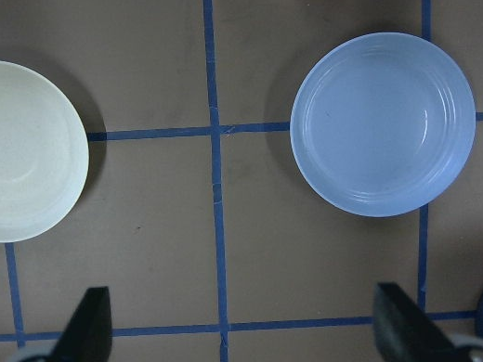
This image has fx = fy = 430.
finger-to-blue plate at (384, 120) gap (cm): 38.4
